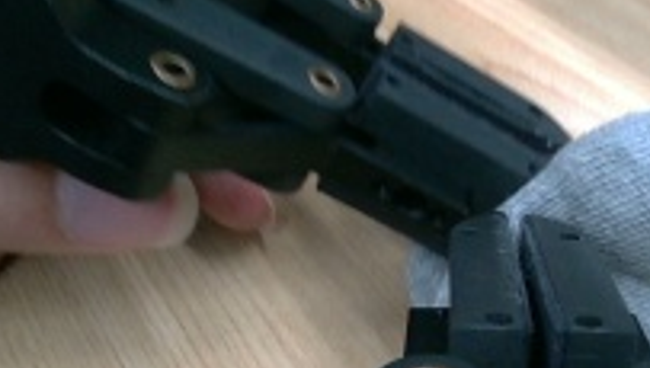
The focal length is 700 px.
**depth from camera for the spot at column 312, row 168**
Around 11.2cm

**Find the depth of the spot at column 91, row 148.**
Around 9.5cm

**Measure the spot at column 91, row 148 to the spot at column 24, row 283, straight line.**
Around 8.3cm

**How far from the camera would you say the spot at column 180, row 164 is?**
Around 9.8cm

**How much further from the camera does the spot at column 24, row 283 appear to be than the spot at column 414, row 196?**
Around 4.8cm

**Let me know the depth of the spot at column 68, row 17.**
Around 8.9cm

